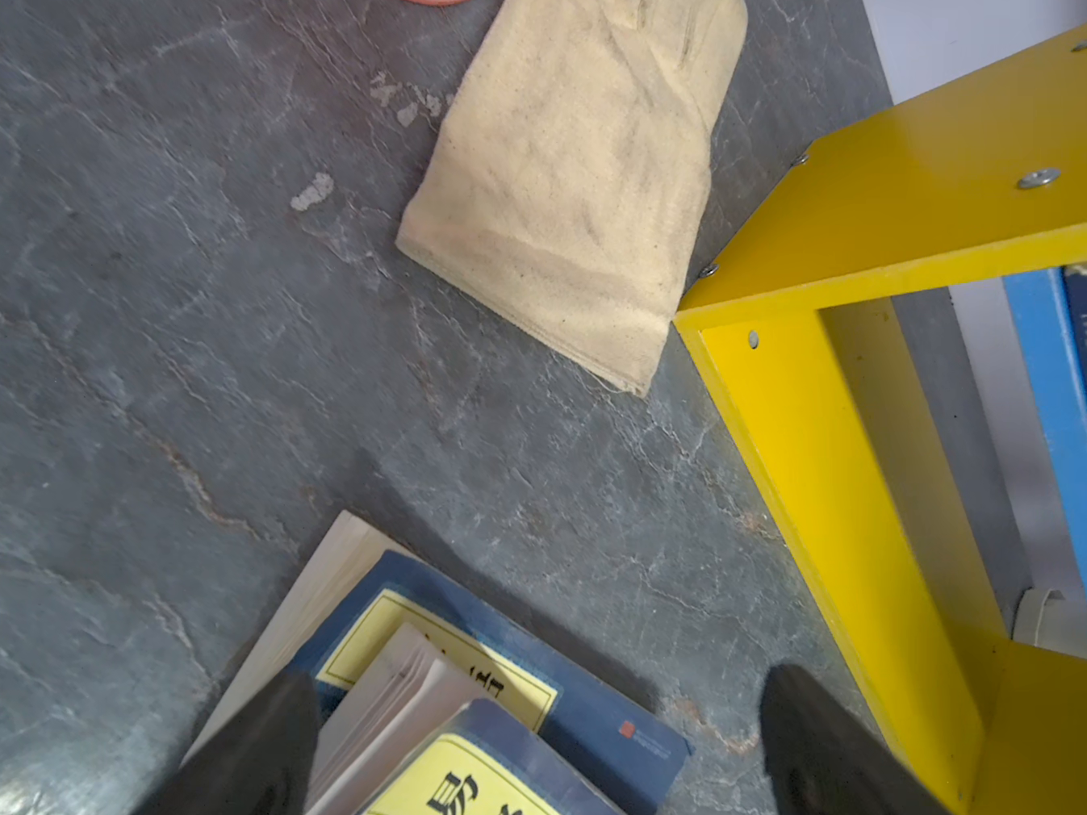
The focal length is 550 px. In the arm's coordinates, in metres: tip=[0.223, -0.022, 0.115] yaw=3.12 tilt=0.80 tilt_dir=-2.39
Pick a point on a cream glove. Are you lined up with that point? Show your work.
Cream glove: at (553, 212)
Spot straight below the gripper: (357, 594)
Error right in the picture ≈ 0.089 m
Error up in the picture ≈ 0.131 m
Picture right, in the arm's axes = (cos(yaw), sin(yaw)) = (cos(3.12), sin(3.12)) = (-1.000, 0.022)
Picture up, in the arm's axes = (-sin(yaw), cos(yaw)) = (-0.022, -1.000)
Move = error right · picture right + error up · picture up = 0.089 · (-1.000, 0.022) + 0.131 · (-0.022, -1.000) = (-0.092, -0.129) m
New position = tip + move = (0.223, -0.022) + (-0.092, -0.129) = (0.131, -0.151) m
Distance to move = √((-0.092)² + (-0.129)²) = 0.158 m
Lined up (within 0.02 m)? 0.158 ≥ 0.02, so no
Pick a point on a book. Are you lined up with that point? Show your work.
Book: at (1080, 276)
Spot straight below the gripper: (357, 594)
Error right in the picture ≈ 0.178 m
Error up in the picture ≈ 0.088 m
Picture right, in the arm's axes = (cos(yaw), sin(yaw)) = (cos(3.12), sin(3.12)) = (-1.000, 0.022)
Picture up, in the arm's axes = (-sin(yaw), cos(yaw)) = (-0.022, -1.000)
Move = error right · picture right + error up · picture up = 0.178 · (-1.000, 0.022) + 0.088 · (-0.022, -1.000) = (-0.180, -0.084) m
New position = tip + move = (0.223, -0.022) + (-0.180, -0.084) = (0.043, -0.106) m
Distance to move = √((-0.180)² + (-0.084)²) = 0.199 m
Lined up (within 0.02 m)? 0.199 ≥ 0.02, so no
